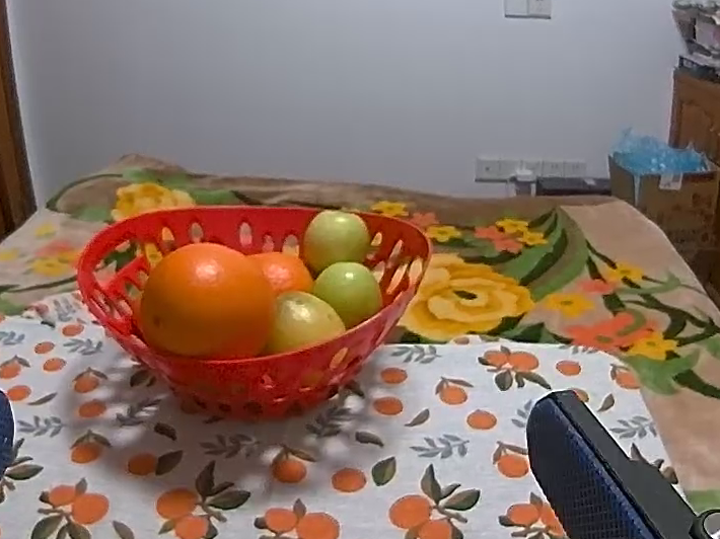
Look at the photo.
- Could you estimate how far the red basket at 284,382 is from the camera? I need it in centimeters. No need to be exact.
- The red basket at 284,382 appears at a camera distance of 36 centimeters.
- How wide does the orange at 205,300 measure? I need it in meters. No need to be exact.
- The real-world width of the orange at 205,300 is close to 0.08 meters.
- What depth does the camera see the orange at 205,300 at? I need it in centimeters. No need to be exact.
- From the lens, the orange at 205,300 is about 33 centimeters away.
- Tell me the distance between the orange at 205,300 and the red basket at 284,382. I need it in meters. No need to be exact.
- The orange at 205,300 and the red basket at 284,382 sit about 0.07 meters from each other.
